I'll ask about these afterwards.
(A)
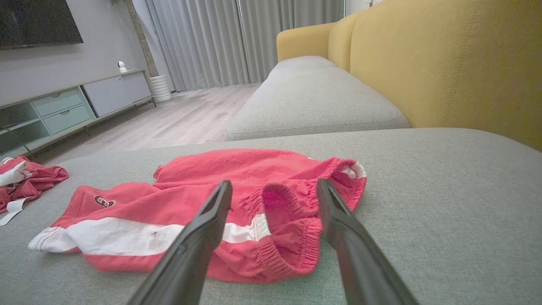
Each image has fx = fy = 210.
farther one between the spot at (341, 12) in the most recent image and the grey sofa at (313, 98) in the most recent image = spot at (341, 12) in the most recent image
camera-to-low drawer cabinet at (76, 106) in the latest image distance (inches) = 71.8
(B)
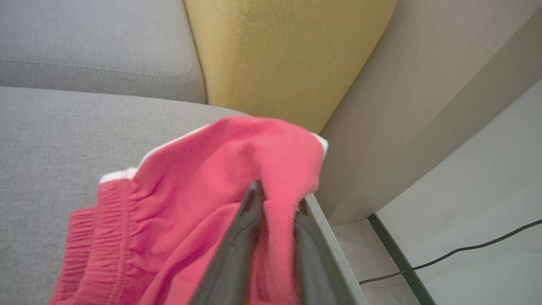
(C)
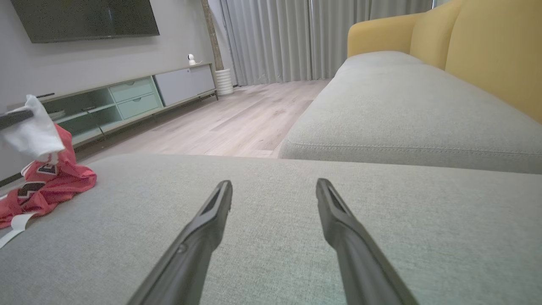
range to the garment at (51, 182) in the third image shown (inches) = 11.7
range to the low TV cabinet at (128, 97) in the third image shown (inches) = 72.7
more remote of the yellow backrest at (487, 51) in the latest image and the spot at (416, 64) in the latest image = spot at (416, 64) in the latest image
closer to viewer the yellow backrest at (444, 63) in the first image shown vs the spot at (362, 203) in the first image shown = spot at (362, 203) in the first image shown
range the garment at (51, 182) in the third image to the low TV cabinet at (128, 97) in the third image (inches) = 76.4
